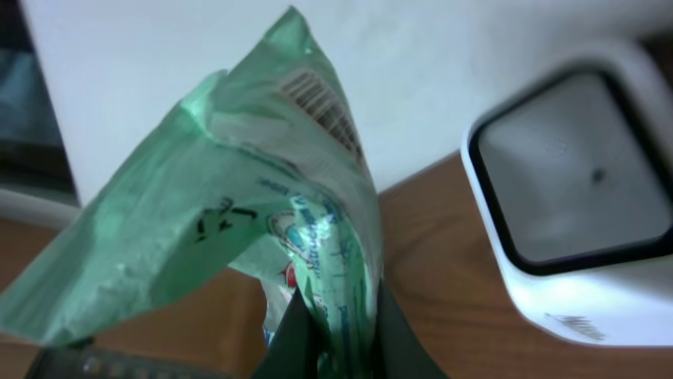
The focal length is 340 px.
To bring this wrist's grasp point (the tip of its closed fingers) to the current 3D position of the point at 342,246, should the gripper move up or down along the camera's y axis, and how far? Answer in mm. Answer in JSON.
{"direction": "up", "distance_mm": 23}

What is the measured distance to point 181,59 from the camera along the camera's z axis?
254 millimetres

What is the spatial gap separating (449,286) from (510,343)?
0.213 ft

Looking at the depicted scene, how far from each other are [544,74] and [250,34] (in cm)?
17.4

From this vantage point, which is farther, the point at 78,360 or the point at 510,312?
the point at 78,360

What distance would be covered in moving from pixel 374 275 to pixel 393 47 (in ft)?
0.602

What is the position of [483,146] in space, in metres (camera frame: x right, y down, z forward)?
(0.080, -0.022, 0.181)

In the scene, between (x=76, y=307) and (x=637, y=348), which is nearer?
(x=76, y=307)

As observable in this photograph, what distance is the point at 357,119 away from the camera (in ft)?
0.948

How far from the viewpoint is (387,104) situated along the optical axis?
0.271m

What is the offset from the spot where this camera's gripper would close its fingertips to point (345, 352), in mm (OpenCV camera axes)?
(3, -1, -24)

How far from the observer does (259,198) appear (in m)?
0.072

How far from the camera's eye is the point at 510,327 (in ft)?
0.736

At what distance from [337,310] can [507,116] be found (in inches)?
5.74

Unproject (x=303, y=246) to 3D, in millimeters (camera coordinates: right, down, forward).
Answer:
(-6, 12, 72)

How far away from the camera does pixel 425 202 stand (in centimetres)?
33.9

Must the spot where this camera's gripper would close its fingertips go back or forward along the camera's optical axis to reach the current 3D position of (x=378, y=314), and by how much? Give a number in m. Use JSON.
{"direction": "back", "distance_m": 0.022}

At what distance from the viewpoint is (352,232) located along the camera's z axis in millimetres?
72

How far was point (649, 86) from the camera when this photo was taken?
0.416 ft

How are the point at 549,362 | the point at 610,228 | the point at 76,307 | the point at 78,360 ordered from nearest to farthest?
1. the point at 76,307
2. the point at 610,228
3. the point at 549,362
4. the point at 78,360

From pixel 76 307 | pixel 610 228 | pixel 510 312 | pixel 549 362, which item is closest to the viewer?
pixel 76 307

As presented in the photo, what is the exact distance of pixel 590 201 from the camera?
13.8 centimetres

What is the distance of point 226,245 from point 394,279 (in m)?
0.285

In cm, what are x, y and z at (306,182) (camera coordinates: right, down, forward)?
(-0.6, -0.1, 7.2)

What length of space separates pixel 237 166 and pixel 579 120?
14.4cm

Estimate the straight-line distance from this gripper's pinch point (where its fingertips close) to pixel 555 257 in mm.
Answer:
113

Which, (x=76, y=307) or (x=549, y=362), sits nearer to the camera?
(x=76, y=307)
